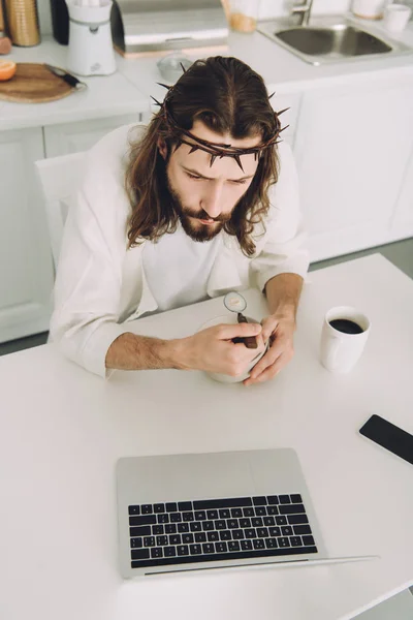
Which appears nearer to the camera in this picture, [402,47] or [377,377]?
[377,377]

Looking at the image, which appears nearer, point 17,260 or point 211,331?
point 211,331

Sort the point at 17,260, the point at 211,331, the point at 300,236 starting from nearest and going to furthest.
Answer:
the point at 211,331 → the point at 300,236 → the point at 17,260

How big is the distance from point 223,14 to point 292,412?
1708mm

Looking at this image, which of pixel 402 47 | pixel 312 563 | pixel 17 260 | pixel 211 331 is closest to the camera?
pixel 312 563

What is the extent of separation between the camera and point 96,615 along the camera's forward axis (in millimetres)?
819

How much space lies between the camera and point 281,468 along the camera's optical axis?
1.01 meters

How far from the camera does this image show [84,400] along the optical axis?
3.57ft

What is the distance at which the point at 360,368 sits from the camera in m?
1.21

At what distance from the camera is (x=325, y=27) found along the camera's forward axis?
2660mm

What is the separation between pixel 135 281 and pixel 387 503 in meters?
0.74

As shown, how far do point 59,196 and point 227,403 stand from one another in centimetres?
60

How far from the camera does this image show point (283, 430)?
42.4 inches

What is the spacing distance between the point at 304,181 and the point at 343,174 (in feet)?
0.71

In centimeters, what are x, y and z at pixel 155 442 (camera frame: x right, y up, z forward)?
(-9, -23, 104)

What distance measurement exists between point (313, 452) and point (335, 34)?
2258mm

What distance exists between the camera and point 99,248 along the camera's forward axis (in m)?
1.21

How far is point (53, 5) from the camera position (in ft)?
6.64

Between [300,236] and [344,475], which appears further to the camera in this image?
[300,236]

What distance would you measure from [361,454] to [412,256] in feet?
7.23

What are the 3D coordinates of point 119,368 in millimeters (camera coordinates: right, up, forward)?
(-166, -111, 1122)

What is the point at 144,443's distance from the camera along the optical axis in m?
1.03

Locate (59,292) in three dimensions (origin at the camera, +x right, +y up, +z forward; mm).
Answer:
(-303, 35, 1212)
